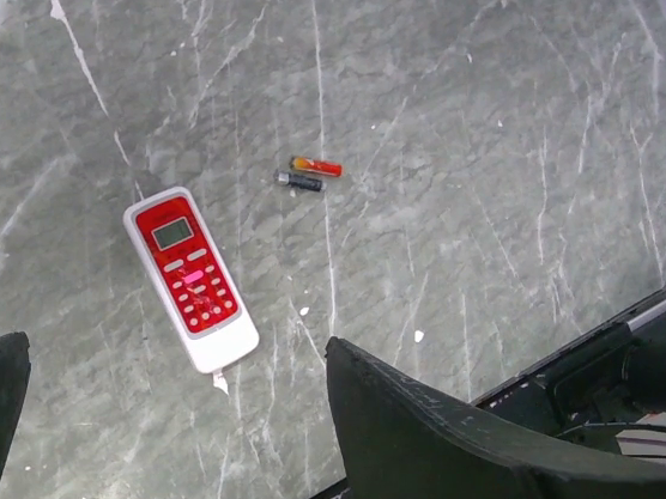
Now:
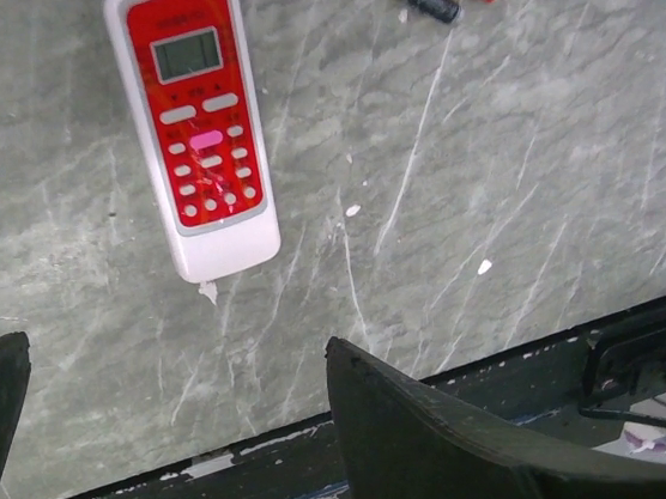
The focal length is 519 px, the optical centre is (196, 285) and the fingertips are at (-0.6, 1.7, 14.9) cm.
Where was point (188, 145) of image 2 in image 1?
[183, 281]
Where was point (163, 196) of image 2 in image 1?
[174, 315]
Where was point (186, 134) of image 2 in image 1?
[181, 276]
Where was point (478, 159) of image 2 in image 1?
[377, 263]
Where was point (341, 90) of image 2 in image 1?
[270, 238]
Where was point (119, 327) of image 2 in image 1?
[162, 421]
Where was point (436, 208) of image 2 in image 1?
[363, 300]
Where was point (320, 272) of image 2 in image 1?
[296, 358]
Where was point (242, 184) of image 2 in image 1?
[222, 300]
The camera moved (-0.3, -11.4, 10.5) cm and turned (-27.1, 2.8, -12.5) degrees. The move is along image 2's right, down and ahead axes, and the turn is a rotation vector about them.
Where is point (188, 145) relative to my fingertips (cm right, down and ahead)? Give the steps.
In image 1: (183, 281)
Lens distortion: small
Without the rotation = (183, 281) rotated by (27.1, -2.8, 12.5) degrees = (185, 10)
Shift in y = 10 - 145 = -135 px
Pixels from centre = 10 - 285 = -275 px
Depth = (focal length * move down - pixels from centre * move ahead) / shift = (519 * (-11.4) - (-275) * 10.5) / (-135) = (-5916.6 - (-2887.5)) / (-135) = -3029.1 / (-135) = 22.4 cm
Right of the camera = (x - centre x) * depth / focal length = (188 - 196) * 22.4 / 519 = -0.3 cm
Down from the camera = (y - centre y) * depth / focal length = (145 - 285) * 22.4 / 519 = -6.0 cm
From the fingertips = (right, down, depth) - fingertips = (-0.3, -6.0, 22.4) - (-0.6, 1.7, 14.9) = (0.3, -7.7, 7.5) cm
Between the fingers? no
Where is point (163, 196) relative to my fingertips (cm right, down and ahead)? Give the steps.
In image 1: (174, 315)
Lens distortion: small
Without the rotation = (174, 315) rotated by (27.1, -2.8, 12.5) degrees = (167, 49)
Shift in y = 49 - 196 = -147 px
Pixels from centre = 49 - 285 = -236 px
Depth = (focal length * move down - pixels from centre * move ahead) / shift = (519 * (-11.4) - (-236) * 10.5) / (-147) = (-5916.6 - (-2478)) / (-147) = -3438.6 / (-147) = 23.4 cm
Right of the camera = (x - centre x) * depth / focal length = (163 - 196) * 23.4 / 519 = -1.5 cm
Down from the camera = (y - centre y) * depth / focal length = (196 - 285) * 23.4 / 519 = -4.0 cm
From the fingertips = (right, down, depth) - fingertips = (-1.5, -4.0, 23.4) - (-0.6, 1.7, 14.9) = (-0.9, -5.7, 8.5) cm
Between the fingers? no
